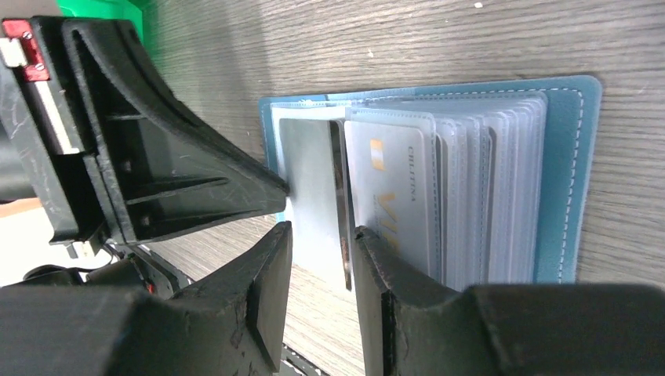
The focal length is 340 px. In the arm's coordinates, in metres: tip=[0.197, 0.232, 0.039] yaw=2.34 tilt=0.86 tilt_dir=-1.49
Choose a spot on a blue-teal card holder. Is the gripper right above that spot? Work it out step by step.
Blue-teal card holder: pixel (573, 92)
Spot straight below the gripper: (340, 223)
Offset right in the picture ≈ 0.076 m
Offset up in the picture ≈ 0.063 m
Picture right, in the arm's axes = (cos(yaw), sin(yaw)) = (cos(2.34), sin(2.34)) = (-0.696, 0.718)
Picture up, in the arm's axes = (-sin(yaw), cos(yaw)) = (-0.718, -0.696)
Move = offset right * picture right + offset up * picture up = 0.076 * (-0.696, 0.718) + 0.063 * (-0.718, -0.696) = (-0.098, 0.011) m
Goal = tip + move = (0.197, 0.232) + (-0.098, 0.011) = (0.099, 0.243) m
Distance to move = sqrt((-0.098)^2 + 0.011^2) = 0.099 m
Lined up (within 0.02 m)? 0.099 >= 0.02, so no
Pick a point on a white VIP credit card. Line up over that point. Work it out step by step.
White VIP credit card: pixel (391, 188)
Spot straight below the gripper: (340, 223)
Offset right in the picture ≈ 0.033 m
Offset up in the picture ≈ 0.030 m
Picture right, in the arm's axes = (cos(yaw), sin(yaw)) = (cos(2.34), sin(2.34)) = (-0.696, 0.718)
Picture up, in the arm's axes = (-sin(yaw), cos(yaw)) = (-0.718, -0.696)
Move = offset right * picture right + offset up * picture up = 0.033 * (-0.696, 0.718) + 0.030 * (-0.718, -0.696) = (-0.045, 0.003) m
Goal = tip + move = (0.197, 0.232) + (-0.045, 0.003) = (0.152, 0.235) m
Distance to move = sqrt((-0.045)^2 + 0.003^2) = 0.045 m
Lined up to begin with (within 0.02 m)? 0.045 >= 0.02, so no
